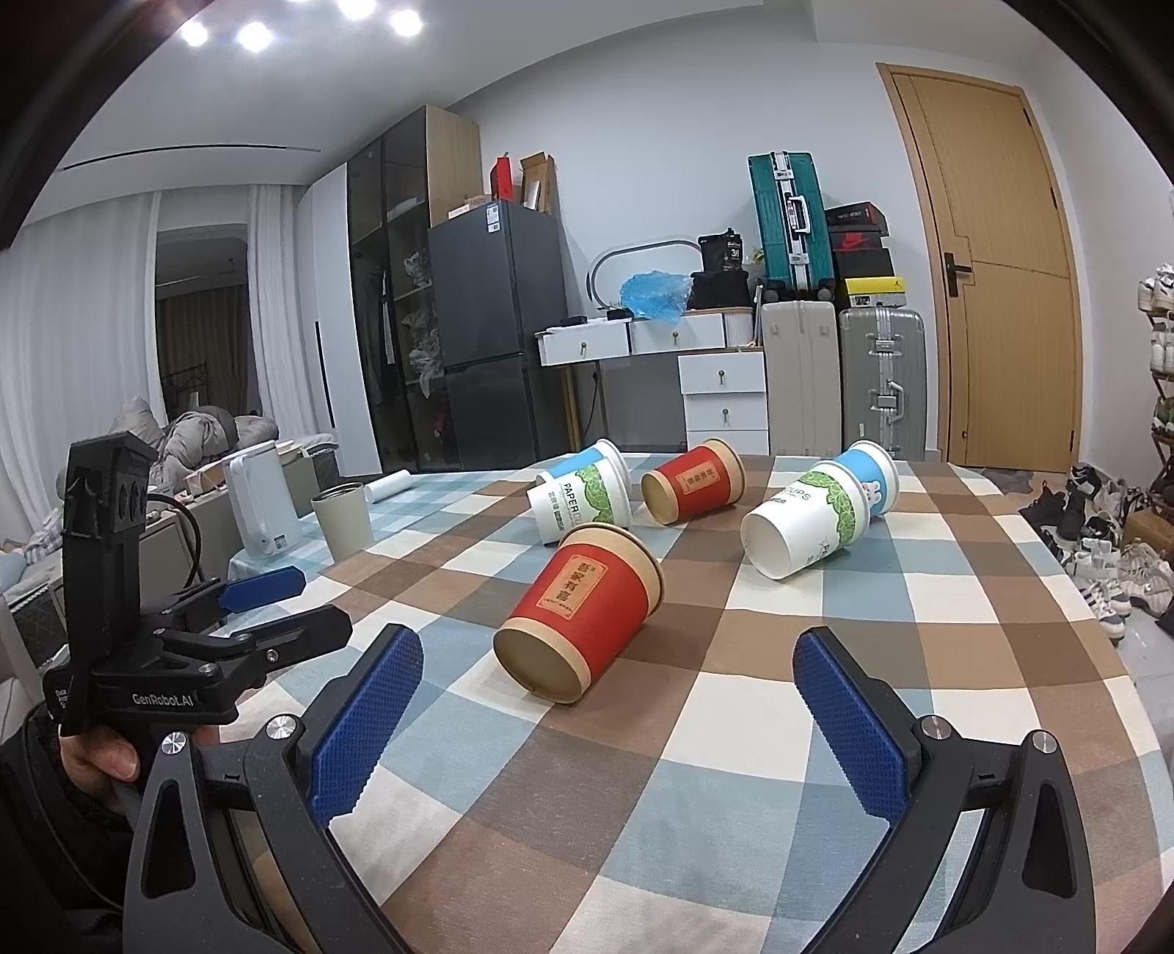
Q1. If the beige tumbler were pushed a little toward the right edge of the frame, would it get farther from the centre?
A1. no

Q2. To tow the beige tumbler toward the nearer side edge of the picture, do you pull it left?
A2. yes

